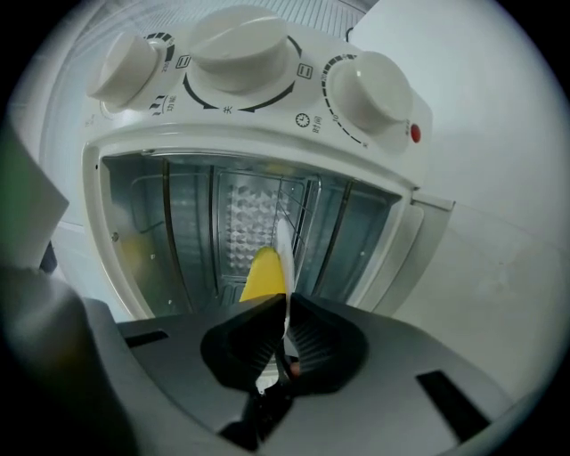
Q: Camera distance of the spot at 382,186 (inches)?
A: About 2.9 in.
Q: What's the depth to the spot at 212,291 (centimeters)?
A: I'd estimate 28.9 cm.
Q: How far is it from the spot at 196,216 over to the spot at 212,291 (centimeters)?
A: Roughly 18.8 cm in a straight line.
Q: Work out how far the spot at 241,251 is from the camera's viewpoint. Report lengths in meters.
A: 0.332 m or so.
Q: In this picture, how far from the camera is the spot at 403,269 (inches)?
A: Its depth is about 3.5 in.
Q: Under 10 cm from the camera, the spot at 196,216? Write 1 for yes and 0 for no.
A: 0
